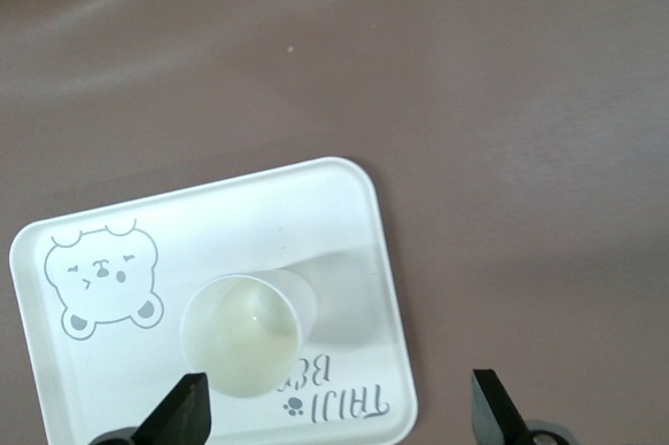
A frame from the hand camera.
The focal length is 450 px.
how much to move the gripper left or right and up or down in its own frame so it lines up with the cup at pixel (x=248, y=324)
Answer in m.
Move the gripper 0.082 m to the left and 0.045 m down.
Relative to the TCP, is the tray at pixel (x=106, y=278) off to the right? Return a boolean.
false
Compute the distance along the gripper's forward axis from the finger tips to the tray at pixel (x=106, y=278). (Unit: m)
Looks like 0.202 m.
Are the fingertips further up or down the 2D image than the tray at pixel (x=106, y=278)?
The fingertips are further down in the 2D image.
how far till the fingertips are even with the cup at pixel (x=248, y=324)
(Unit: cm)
Roughly 17.9 cm ahead of the tips.
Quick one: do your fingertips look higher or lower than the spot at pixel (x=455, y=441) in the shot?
The fingertips are higher in the shot.
